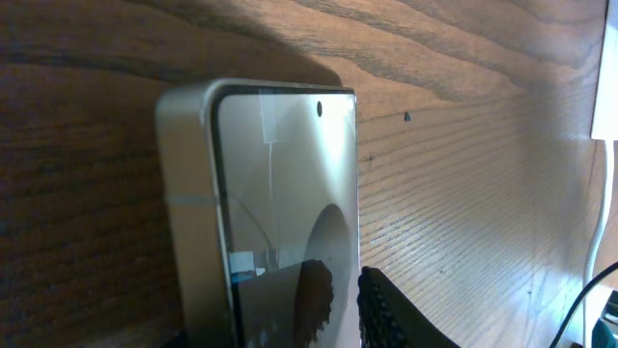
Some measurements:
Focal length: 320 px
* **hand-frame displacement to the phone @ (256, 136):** left by 0.011m, up by 0.049m, back by 0.005m
